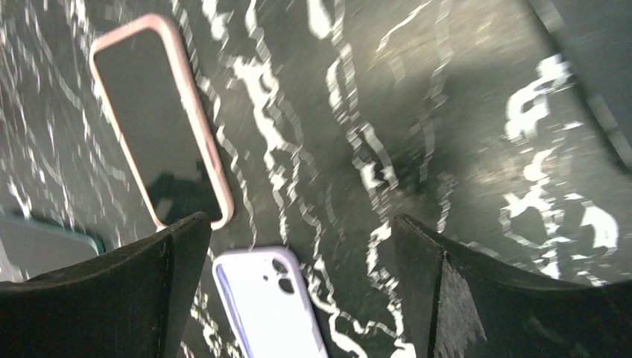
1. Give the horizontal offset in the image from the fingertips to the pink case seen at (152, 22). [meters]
left by 0.10 meters
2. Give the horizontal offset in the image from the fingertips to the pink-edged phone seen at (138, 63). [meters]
left by 0.11 meters
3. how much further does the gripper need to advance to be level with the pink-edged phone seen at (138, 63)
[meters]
0.13 meters
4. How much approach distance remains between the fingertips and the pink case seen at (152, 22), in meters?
0.14 meters
